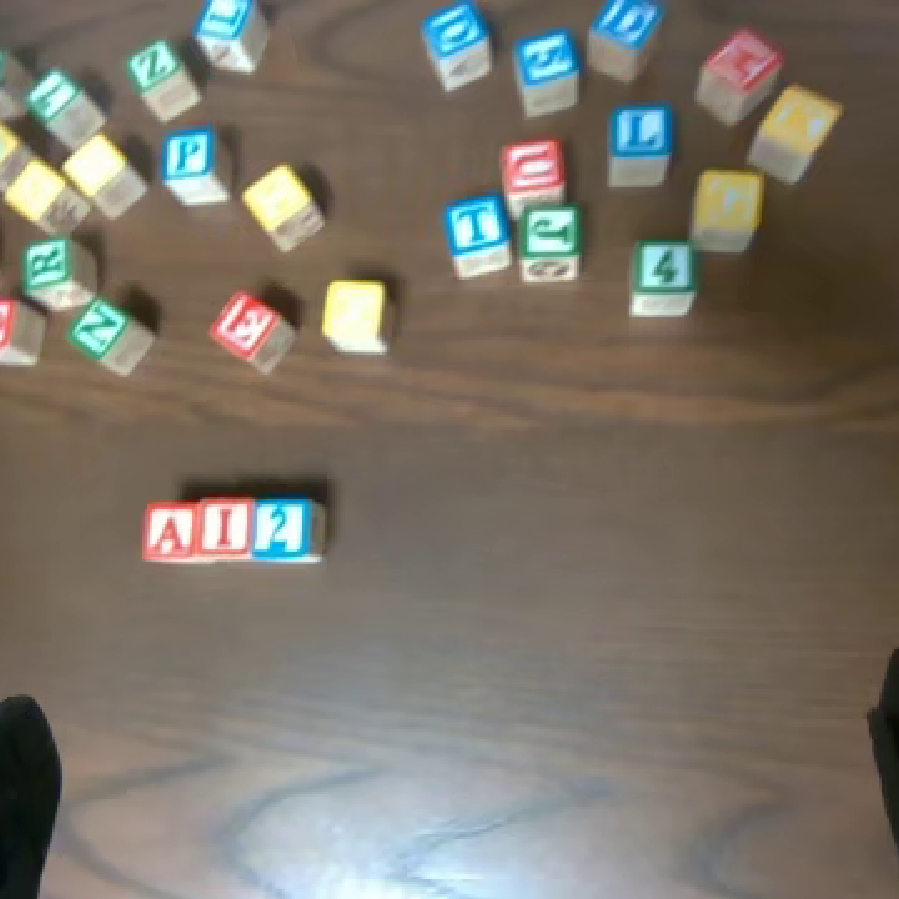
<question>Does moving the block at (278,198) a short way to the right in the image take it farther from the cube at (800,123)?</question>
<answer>no</answer>
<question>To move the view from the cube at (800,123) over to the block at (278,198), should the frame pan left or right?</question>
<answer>left</answer>
